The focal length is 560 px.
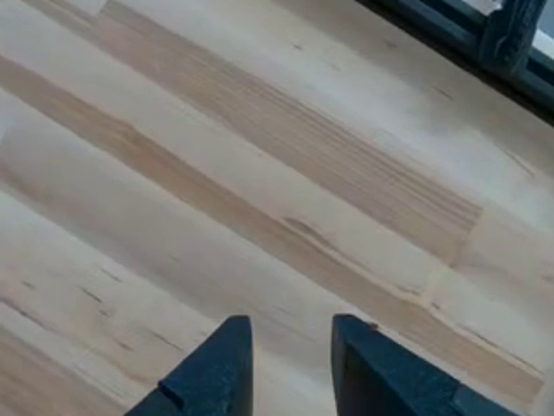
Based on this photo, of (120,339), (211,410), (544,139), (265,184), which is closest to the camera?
(211,410)

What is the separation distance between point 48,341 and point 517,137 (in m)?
0.268

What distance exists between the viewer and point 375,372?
0.260 ft

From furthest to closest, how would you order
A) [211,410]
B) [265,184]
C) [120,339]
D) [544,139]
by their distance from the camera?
1. [544,139]
2. [265,184]
3. [120,339]
4. [211,410]

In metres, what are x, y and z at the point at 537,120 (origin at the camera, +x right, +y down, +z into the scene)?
(0.142, -0.047, 0.315)

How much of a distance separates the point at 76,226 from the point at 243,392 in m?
0.220

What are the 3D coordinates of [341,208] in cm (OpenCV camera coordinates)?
(3.3, 0.0, 29.4)

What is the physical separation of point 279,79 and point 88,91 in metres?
0.100

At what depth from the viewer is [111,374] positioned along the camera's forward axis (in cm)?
26.6

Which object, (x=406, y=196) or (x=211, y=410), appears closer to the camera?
(x=211, y=410)

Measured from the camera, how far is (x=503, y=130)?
1.023ft

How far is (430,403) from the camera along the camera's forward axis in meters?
0.070

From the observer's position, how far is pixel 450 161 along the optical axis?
0.305 metres

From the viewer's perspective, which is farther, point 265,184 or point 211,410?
point 265,184

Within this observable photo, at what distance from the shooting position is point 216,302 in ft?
0.914

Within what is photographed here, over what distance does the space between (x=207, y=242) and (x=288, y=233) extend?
0.042 m

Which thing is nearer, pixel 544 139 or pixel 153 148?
pixel 153 148

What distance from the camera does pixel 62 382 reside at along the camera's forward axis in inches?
10.34

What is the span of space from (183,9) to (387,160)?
0.133m

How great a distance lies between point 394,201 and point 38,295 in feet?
0.618

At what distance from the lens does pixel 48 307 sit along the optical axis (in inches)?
10.51

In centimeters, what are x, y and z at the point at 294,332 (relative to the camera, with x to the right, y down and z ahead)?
(0.9, 6.4, 28.2)

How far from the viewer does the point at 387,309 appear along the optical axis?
0.952ft
